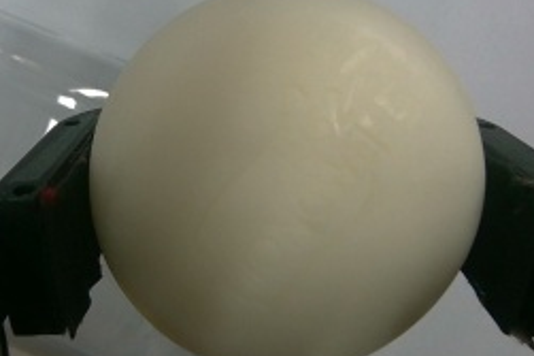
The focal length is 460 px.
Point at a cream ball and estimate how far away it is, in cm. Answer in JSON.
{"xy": [288, 152], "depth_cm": 6.7}
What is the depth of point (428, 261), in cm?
7.1
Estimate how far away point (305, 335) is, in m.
0.07
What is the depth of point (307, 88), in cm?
6.7
